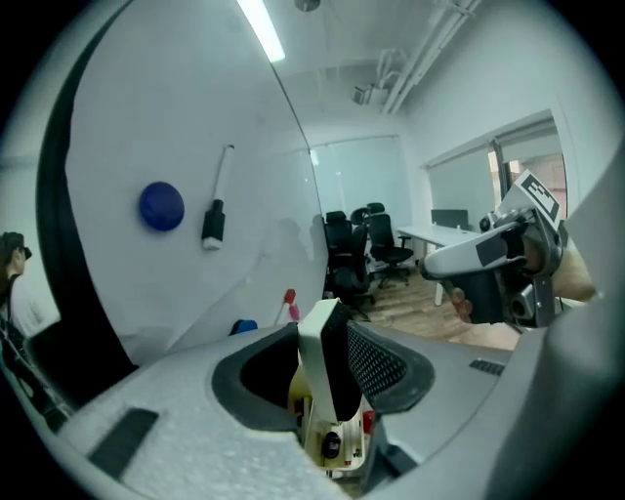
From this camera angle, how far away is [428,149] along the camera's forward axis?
1739mm

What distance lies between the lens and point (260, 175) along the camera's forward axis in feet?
0.662

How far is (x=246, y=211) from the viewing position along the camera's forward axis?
15.8cm

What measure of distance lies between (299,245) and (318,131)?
270.5 centimetres

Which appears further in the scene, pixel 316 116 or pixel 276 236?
pixel 316 116

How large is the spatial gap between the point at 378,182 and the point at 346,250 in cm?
135.4

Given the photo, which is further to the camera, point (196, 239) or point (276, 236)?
point (276, 236)

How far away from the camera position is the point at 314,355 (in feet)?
0.319

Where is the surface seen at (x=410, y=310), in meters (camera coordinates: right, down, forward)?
(1.099, 0.709, 1.507)

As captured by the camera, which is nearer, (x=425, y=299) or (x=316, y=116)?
(x=425, y=299)

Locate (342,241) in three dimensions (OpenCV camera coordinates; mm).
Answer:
(381, -128, 2235)

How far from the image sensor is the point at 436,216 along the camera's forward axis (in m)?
1.918

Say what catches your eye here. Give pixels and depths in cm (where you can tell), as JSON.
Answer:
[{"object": "eraser", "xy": [327, 363], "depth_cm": 9.7}, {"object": "blue round magnet", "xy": [161, 206]}]

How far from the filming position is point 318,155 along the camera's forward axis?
2.273m

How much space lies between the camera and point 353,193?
2370 mm

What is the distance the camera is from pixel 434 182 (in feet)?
6.529

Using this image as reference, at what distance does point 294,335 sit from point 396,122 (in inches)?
130.09

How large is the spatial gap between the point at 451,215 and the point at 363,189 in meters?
1.396
